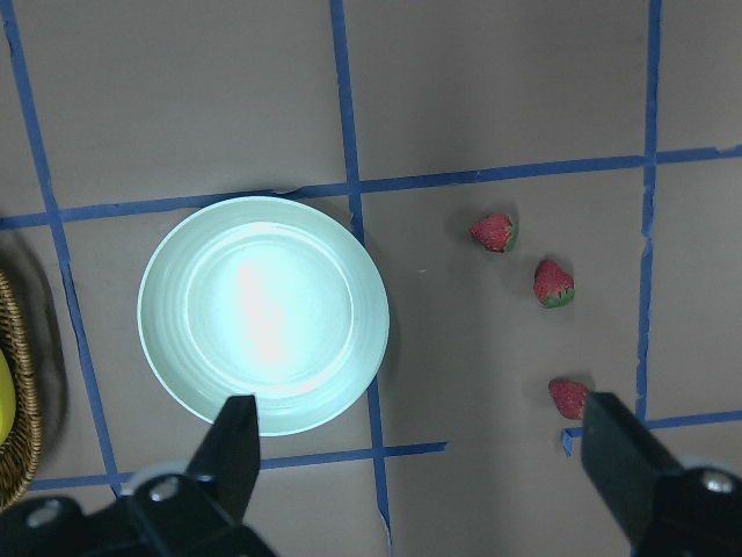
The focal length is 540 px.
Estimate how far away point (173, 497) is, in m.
0.10
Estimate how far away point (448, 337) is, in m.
0.47
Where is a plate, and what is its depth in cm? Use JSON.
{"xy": [263, 304], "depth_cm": 44.8}
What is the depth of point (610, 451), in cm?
12.7
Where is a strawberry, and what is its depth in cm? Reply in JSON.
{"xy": [495, 232], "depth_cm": 41.9}
